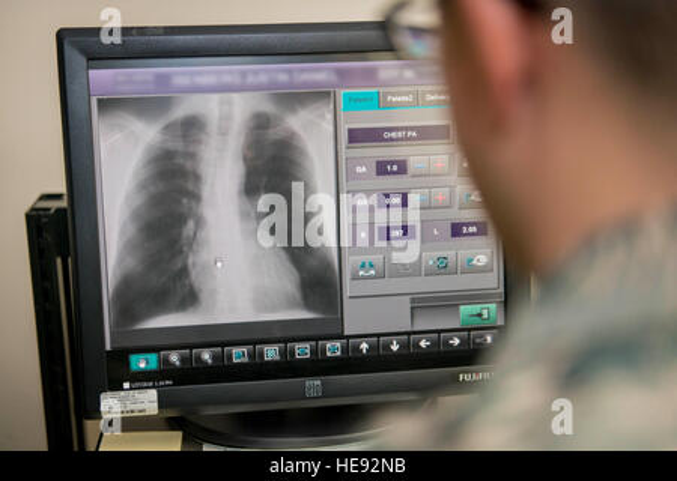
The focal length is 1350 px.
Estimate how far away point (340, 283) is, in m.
1.120
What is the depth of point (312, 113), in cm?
110.1
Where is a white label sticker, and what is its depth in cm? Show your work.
Pixel: (130, 403)
Edges: (101, 405), (157, 402)
Span in the image = sqrt((157 - 101)^2 + (405 - 402)^2) = 56 px
Actual span: about 4.6 cm
Depth = focal length * actual span / span in the image = 1350 * 4.6 / 56 = 110.9 cm
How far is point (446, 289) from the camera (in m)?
1.134
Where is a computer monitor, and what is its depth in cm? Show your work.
Pixel: (268, 221)
Edges: (63, 134), (503, 320)
Span in the image = sqrt((503 - 63)^2 + (320 - 134)^2) = 478 px
Actual span: about 39.0 cm
Depth = focal length * actual span / span in the image = 1350 * 39.0 / 478 = 110.1 cm
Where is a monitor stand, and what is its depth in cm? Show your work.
Pixel: (294, 427)
Edges: (185, 433), (429, 403)
Span in the image = sqrt((429 - 185)^2 + (433 - 403)^2) = 246 px
Actual span: about 20.7 cm
Depth = focal length * actual span / span in the image = 1350 * 20.7 / 246 = 113.6 cm
